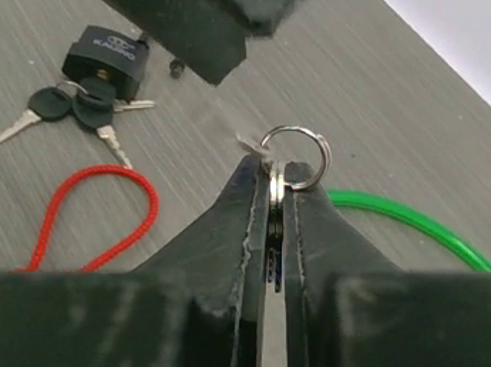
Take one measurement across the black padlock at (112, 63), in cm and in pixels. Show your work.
Physical span ≈ 5.5 cm
Endpoints: (70, 49), (145, 74)
Apparent span = √((145 − 70)² + (74 − 49)²) = 79 px
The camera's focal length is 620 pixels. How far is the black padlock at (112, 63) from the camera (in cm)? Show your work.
Distance from the camera = focal length × physical span / apparent span = 620 × 5.5 / 79 = 43.2 cm
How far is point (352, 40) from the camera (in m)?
0.69
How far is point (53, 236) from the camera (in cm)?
35.9
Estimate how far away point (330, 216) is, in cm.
10.3
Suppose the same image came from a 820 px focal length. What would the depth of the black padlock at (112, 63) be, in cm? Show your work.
Distance from the camera = focal length × physical span / apparent span = 820 × 5.5 / 79 = 57.1 cm
